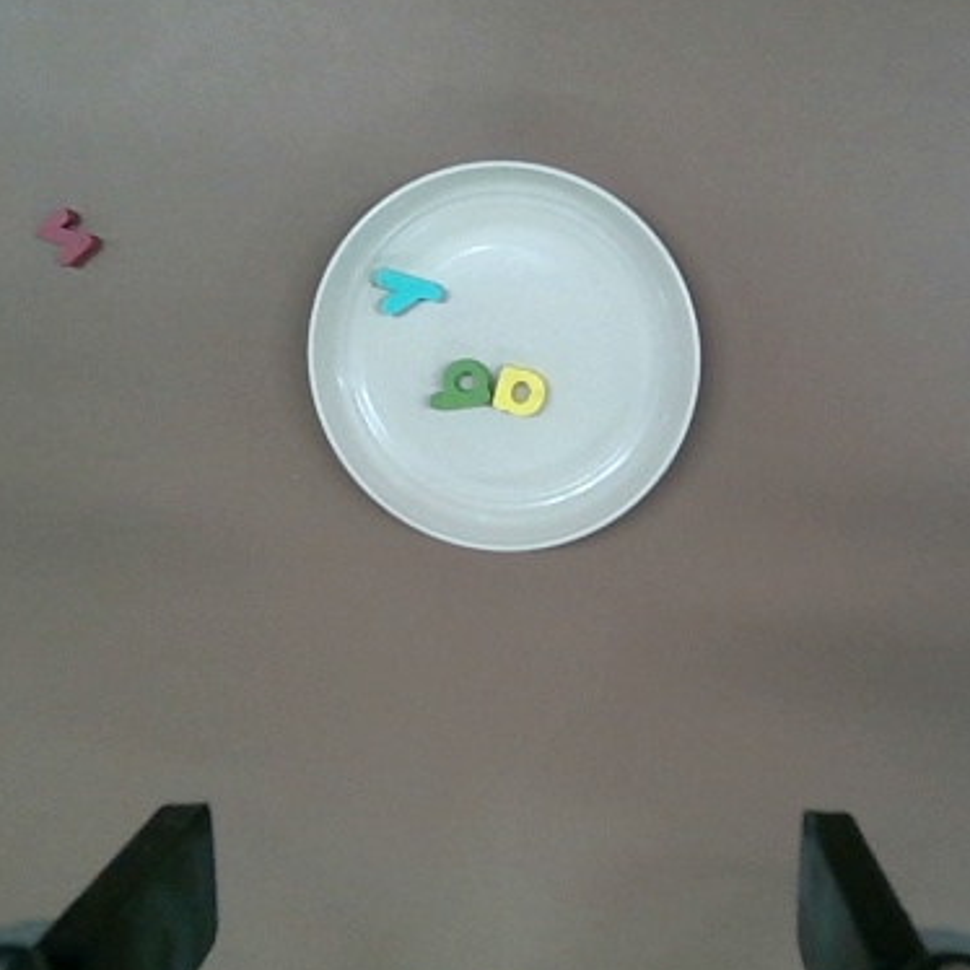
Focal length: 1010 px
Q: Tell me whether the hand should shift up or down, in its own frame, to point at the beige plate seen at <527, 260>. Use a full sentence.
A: In the gripper's own frame, the vertical direction toward the beige plate seen at <527, 260> is up.
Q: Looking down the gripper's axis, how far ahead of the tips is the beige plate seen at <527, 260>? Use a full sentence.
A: Projected onto the approach axis, the distance from the fingertips to the beige plate seen at <527, 260> comes to 371 millimetres.
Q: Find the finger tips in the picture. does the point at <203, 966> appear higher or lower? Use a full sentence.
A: The point at <203, 966> is lower in the picture.
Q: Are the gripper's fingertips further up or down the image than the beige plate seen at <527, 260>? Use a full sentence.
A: In the image, the gripper's fingertips appear further down.
